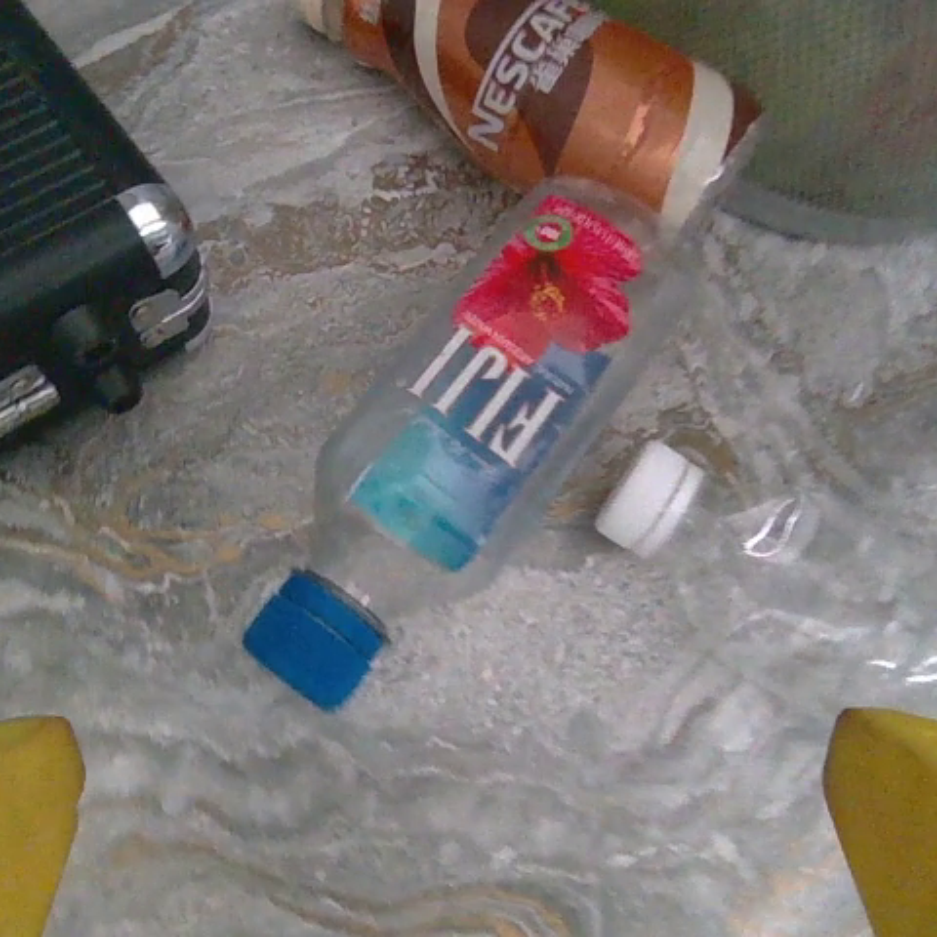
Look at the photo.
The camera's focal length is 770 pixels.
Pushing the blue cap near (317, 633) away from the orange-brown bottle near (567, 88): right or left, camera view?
left

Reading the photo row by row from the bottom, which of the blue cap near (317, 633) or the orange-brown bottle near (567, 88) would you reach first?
the blue cap

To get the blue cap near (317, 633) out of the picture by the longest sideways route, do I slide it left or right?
right

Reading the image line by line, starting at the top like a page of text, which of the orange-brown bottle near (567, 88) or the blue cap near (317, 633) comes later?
the blue cap

